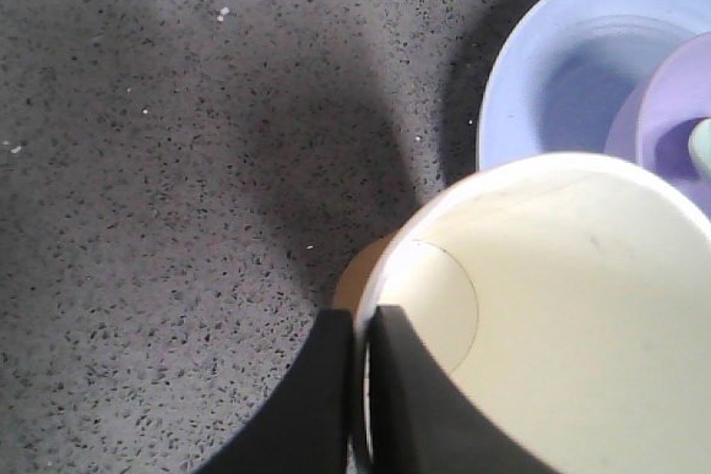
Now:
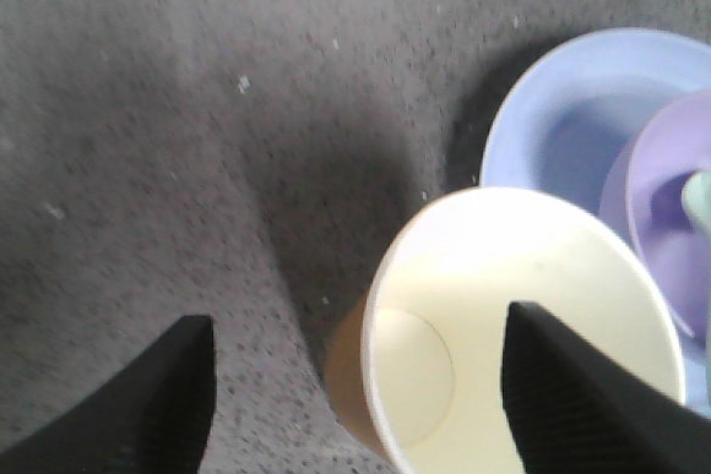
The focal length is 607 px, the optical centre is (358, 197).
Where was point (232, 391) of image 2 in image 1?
[209, 340]
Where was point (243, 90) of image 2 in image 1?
[223, 20]
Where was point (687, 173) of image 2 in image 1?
[694, 119]
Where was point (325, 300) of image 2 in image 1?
[309, 246]
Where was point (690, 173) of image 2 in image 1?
[698, 119]
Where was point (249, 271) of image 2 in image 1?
[228, 216]
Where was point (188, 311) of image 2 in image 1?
[161, 257]
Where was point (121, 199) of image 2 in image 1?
[88, 135]
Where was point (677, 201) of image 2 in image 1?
[683, 148]
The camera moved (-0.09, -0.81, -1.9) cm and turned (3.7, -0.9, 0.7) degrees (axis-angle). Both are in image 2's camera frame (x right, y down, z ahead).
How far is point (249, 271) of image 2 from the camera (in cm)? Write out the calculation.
Same point in image 1: (228, 216)
Lens distortion: small
Corrected for the turn = (228, 216) rotated by (-3.7, 0.9, -0.7) degrees = (238, 257)
Shift in y = 257 − 271 = -14 px
Pixels from centre = 257 − 197 = 60 px
Depth = (focal length × move down − pixels from centre × move ahead) / shift = (607 × (-0.81) − 60 × (-1.9)) / (-14) = (-491.67 − (-114)) / (-14) = -377.67 / (-14) = 27.0 cm
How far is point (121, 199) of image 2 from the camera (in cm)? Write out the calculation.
Same point in image 1: (88, 135)
Lens distortion: small
Corrected for the turn = (88, 135) rotated by (-3.7, 0.9, -0.7) degrees = (100, 178)
Shift in x = 100 − 121 = -21 px
Pixels from centre = 100 − 358 = -258 px
Depth = (focal length × move right − pixels from centre × move ahead) / shift = (607 × (-0.09) − (-258) × (-1.9)) / (-21) = (-54.63 − 490.2) / (-21) = -544.83 / (-21) = 25.9 cm
